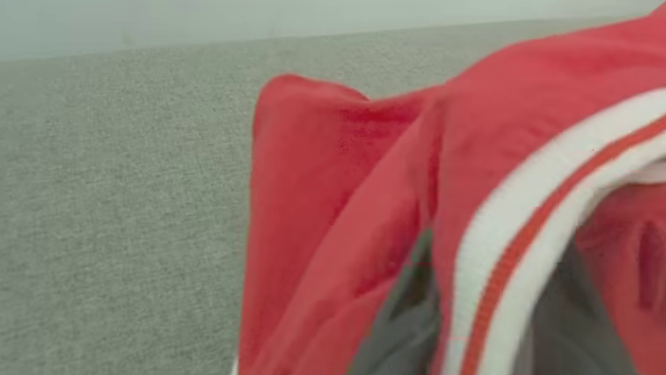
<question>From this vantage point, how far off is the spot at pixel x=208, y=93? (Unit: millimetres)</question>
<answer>about 253 millimetres</answer>
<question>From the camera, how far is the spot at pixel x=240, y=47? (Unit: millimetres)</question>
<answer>about 293 millimetres</answer>
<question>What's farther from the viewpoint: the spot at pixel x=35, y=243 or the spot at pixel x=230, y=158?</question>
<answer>the spot at pixel x=230, y=158</answer>
